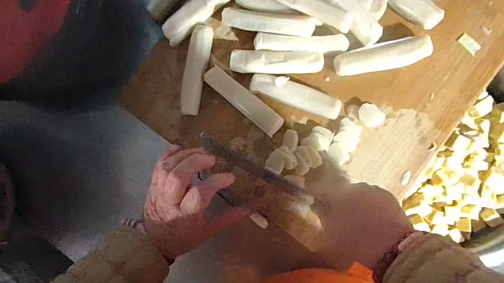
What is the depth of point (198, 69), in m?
0.436
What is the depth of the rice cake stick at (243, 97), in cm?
44.2
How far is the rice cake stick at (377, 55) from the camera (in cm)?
42.3
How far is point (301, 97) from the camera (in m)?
0.416
